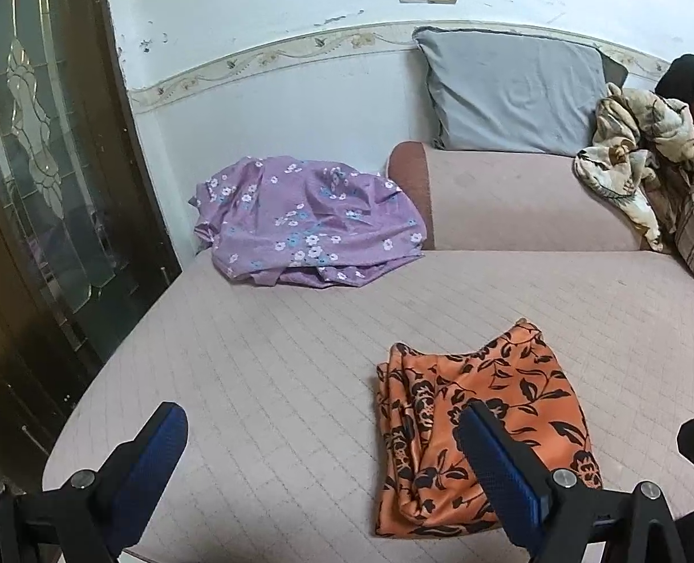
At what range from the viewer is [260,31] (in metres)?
0.90

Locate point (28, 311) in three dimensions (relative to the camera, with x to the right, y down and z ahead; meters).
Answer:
(-0.808, 0.060, 0.610)

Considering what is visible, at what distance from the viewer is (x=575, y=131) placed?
0.78 metres

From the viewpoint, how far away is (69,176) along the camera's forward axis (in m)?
0.76

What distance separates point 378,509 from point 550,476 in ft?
1.00

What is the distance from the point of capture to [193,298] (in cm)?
73.0

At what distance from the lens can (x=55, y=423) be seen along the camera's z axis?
0.62 meters

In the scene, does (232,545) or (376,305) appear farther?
(376,305)

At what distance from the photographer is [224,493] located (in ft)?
1.08

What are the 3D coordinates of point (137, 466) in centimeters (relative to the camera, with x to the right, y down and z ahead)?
(-5.4, 4.7, 6.9)

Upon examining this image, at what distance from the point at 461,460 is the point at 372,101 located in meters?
1.00

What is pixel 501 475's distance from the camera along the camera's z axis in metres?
0.08

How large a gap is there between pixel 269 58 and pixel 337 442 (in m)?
1.09

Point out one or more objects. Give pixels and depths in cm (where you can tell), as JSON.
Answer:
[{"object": "orange floral garment", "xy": [504, 401], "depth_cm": 35.5}, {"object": "crumpled purple floral garment", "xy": [311, 224], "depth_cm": 76.9}, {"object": "grey cushion", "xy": [510, 88], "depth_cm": 78.8}, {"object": "bunched cream patterned cloth", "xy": [636, 150]}, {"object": "armrest", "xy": [510, 202], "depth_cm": 77.8}]

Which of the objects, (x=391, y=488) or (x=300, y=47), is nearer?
(x=391, y=488)

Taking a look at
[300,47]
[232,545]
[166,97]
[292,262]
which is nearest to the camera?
[232,545]

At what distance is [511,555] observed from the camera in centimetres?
23.7

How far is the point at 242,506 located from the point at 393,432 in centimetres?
18.8
